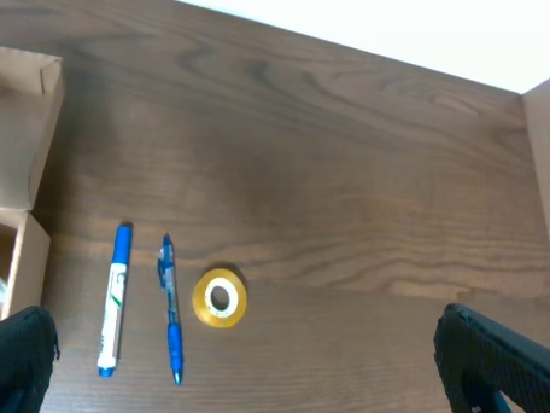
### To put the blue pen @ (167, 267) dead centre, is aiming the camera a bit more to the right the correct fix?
no

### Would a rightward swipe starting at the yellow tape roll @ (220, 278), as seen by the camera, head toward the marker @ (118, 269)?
no

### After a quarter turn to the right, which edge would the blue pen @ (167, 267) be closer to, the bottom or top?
top

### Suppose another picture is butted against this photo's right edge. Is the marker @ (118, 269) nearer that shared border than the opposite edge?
no

